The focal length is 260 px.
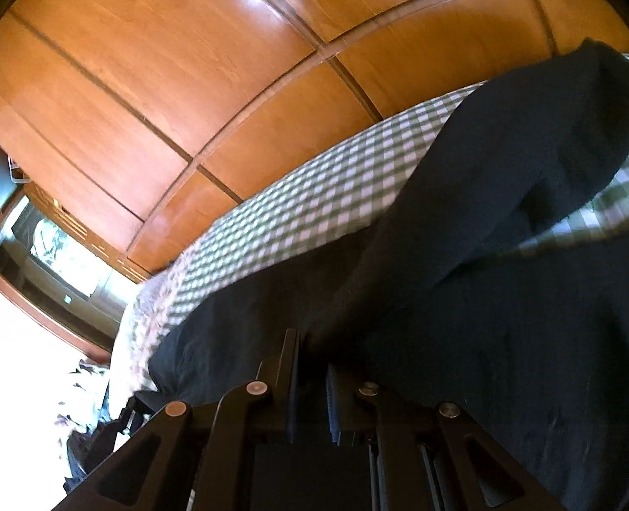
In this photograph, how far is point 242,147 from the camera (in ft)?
1.681

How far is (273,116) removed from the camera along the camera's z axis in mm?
447

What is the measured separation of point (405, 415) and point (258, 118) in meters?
0.520

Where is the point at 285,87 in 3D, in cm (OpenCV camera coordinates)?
(-5.1, -30.0, 39.6)

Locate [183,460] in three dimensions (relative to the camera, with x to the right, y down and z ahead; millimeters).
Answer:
(-35, 55, 48)

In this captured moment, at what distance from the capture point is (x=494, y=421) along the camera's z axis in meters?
0.095

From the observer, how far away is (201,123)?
0.468 meters

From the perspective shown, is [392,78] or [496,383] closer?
[496,383]

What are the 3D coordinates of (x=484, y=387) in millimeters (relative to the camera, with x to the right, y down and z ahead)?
(94, 71, 108)

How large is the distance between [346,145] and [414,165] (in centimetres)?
17.4

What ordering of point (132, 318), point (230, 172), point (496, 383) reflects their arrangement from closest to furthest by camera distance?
point (496, 383) → point (230, 172) → point (132, 318)

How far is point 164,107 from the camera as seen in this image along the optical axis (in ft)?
1.420

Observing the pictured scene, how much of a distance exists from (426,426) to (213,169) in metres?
0.632

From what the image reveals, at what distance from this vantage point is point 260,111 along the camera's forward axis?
0.442 metres

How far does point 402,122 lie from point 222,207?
1.660 feet

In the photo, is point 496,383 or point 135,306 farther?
point 135,306

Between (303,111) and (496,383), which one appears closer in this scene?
(496,383)

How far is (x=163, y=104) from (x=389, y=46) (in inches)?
18.16

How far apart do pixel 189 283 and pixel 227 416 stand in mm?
554

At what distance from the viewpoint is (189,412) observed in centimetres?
6.2

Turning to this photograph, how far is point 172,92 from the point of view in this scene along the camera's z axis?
40.5 cm

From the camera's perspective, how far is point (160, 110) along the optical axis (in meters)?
0.438

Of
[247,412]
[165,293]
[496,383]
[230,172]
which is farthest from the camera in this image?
[165,293]
